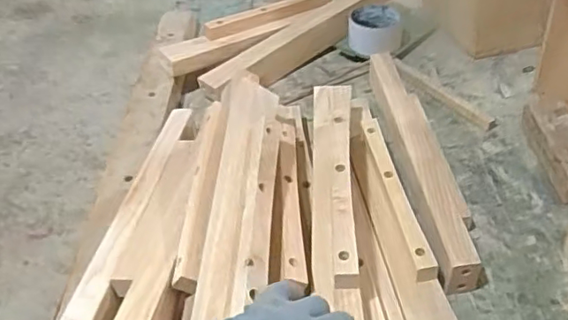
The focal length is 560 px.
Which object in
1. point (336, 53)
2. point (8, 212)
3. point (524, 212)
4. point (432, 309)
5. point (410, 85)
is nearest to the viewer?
point (432, 309)

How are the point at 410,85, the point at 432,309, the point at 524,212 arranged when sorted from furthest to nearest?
the point at 410,85, the point at 524,212, the point at 432,309

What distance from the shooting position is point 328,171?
566mm

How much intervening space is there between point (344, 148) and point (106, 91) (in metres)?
1.842

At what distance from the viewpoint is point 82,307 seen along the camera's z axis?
466mm

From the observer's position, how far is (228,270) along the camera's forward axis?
0.452 m

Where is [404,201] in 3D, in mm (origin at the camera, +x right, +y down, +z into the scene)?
(128, 45, 594)

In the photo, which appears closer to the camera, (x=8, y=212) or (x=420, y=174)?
(x=420, y=174)

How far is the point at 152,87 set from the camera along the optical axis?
0.802 m

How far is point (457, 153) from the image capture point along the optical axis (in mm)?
710

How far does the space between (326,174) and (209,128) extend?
5.51 inches

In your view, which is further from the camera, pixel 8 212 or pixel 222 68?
pixel 8 212

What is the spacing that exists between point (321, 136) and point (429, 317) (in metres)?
0.228

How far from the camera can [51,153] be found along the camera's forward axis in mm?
2040

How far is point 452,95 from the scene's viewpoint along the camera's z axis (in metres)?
0.804

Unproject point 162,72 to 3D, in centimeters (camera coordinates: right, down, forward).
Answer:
(-17.5, -12.5, 81.8)

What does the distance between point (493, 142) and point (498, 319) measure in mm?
267

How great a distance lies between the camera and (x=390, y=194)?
24.00 inches

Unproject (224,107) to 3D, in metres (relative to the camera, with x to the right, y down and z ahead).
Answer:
(-0.065, -0.058, 0.626)

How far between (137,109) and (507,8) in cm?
56.2

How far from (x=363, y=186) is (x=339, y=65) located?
0.286 metres

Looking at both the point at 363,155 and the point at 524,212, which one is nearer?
the point at 524,212

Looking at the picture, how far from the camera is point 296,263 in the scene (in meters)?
0.476
